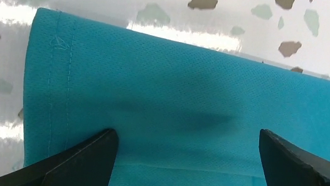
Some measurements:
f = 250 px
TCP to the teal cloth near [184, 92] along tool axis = 0.021 m
